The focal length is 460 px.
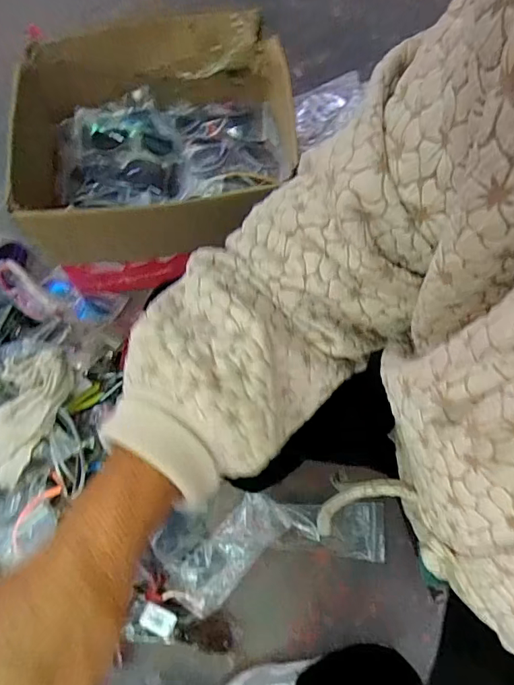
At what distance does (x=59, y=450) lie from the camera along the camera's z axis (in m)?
0.65

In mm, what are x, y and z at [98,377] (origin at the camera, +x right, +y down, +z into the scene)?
(-254, 56, 728)

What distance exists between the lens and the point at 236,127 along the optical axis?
0.76 m

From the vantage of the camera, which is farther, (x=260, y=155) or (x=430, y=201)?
(x=260, y=155)

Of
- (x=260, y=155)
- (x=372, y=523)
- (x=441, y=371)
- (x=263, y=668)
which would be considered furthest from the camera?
(x=260, y=155)

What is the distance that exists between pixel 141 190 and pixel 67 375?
0.31m

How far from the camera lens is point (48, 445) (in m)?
0.65

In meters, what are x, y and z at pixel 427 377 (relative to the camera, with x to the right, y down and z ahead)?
(0.070, 0.014, 0.191)

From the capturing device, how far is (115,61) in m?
0.75

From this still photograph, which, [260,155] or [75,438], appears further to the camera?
[260,155]

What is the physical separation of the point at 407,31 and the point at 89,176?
1.08 metres

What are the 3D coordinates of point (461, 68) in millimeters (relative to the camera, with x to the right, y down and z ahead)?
(67, -90, 153)

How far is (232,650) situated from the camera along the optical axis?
625 mm

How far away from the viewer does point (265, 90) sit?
0.79 m

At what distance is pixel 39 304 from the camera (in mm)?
744

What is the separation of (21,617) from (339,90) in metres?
0.99

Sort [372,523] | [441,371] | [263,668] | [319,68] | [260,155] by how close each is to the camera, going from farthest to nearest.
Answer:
1. [319,68]
2. [260,155]
3. [372,523]
4. [263,668]
5. [441,371]

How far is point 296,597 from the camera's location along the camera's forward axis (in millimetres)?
656

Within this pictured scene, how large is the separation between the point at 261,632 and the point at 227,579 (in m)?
0.09

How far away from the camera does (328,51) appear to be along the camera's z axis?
1072 millimetres

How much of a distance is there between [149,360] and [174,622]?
1.794ft

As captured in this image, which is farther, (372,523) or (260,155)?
(260,155)

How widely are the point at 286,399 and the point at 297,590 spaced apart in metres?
0.51
